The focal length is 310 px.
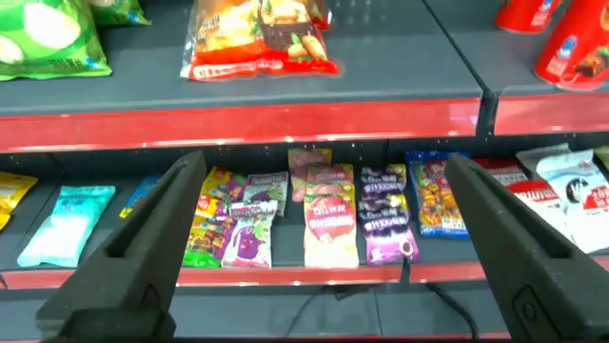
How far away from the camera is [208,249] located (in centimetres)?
63.9

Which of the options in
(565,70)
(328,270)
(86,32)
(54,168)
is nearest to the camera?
(565,70)

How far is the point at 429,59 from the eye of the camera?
374 mm

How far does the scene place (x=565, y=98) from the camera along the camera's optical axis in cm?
31.8

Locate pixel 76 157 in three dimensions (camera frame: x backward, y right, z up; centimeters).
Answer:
(-80.7, -59.4, 5.1)

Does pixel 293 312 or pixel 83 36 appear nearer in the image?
pixel 83 36

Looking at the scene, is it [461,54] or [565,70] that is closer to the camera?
[565,70]

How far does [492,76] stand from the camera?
347 mm

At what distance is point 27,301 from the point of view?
2.548 ft

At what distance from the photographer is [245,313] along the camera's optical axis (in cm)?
93.8

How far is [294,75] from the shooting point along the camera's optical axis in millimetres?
358

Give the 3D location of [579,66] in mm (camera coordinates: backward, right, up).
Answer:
(-306, 269, 109)

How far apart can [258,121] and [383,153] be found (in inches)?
20.11

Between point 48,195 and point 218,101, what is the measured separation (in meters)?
0.774

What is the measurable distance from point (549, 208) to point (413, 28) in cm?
51.5

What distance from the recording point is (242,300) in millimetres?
957

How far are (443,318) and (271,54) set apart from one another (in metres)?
0.917

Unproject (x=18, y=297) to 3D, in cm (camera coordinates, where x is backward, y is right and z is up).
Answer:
(-76.2, -69.9, -29.3)

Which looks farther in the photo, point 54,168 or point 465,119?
point 54,168

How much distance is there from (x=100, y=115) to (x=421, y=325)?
95.2cm

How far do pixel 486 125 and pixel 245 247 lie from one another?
0.479 meters

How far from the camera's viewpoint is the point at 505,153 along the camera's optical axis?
798 mm

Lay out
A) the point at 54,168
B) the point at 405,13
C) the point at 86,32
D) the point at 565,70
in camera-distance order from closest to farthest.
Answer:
the point at 565,70, the point at 86,32, the point at 405,13, the point at 54,168
